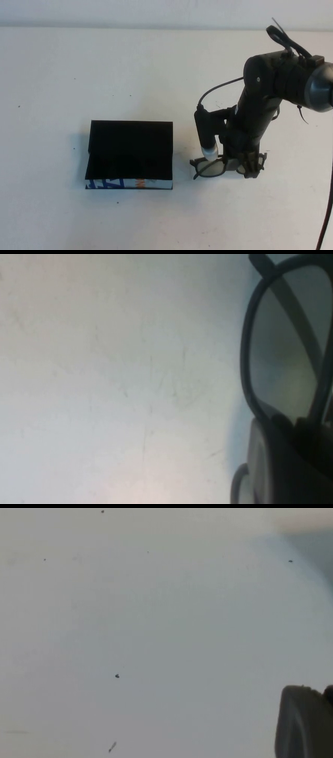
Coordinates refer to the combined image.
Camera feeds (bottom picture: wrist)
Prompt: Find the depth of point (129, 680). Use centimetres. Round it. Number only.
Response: 33

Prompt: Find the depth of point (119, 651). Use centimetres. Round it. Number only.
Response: 35

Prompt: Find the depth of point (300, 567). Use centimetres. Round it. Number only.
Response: 40

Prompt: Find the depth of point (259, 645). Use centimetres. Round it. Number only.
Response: 34

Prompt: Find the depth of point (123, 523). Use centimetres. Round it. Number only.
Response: 49

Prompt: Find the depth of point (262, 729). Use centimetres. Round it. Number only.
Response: 29

